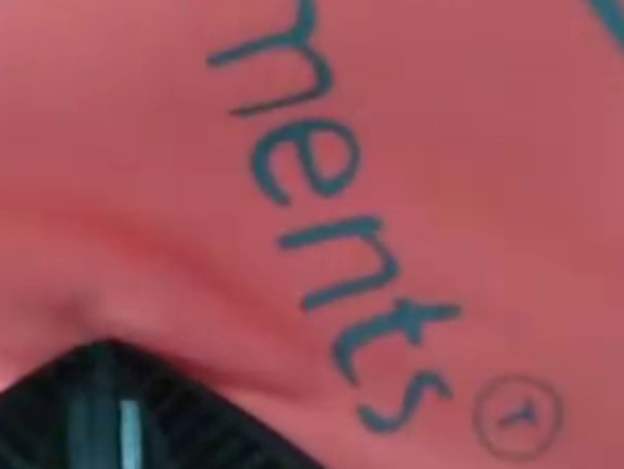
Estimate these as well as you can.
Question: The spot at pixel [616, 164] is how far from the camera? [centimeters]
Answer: 10.8 cm

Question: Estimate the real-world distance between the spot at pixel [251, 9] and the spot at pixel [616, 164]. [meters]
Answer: 0.044 m

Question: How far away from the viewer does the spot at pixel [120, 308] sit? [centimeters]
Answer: 11.0 cm

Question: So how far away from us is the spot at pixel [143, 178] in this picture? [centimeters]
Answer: 10.2 cm

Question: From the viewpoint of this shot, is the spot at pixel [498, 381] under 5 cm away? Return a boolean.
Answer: False

